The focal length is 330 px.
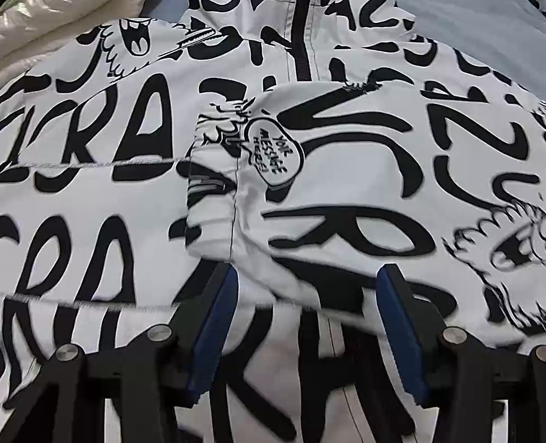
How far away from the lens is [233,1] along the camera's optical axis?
0.278m

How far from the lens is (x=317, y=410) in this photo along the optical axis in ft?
0.461

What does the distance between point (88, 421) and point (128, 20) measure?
1.097ft

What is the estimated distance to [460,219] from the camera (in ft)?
0.653

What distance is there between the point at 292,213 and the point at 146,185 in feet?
0.326

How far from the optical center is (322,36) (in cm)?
28.4

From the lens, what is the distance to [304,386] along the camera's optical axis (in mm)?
149

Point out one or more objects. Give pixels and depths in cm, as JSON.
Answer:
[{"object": "blue bed", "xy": [505, 5], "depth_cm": 38.5}, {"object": "white jacket", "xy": [103, 202], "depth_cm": 19.9}]

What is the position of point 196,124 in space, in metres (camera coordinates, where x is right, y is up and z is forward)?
(-0.056, 0.069, 0.224)

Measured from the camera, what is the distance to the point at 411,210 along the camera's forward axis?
19.8cm

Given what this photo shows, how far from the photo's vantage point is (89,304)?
0.164 metres

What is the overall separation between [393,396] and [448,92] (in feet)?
0.867

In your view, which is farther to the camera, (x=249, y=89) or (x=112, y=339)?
(x=249, y=89)

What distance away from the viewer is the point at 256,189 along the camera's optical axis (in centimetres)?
20.4

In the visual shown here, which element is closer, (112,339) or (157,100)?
(112,339)

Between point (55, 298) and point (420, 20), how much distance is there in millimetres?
459

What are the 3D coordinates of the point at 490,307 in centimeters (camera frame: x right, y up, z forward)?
(12.6, -5.4, 15.7)

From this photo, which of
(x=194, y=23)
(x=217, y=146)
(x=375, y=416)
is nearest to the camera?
(x=375, y=416)
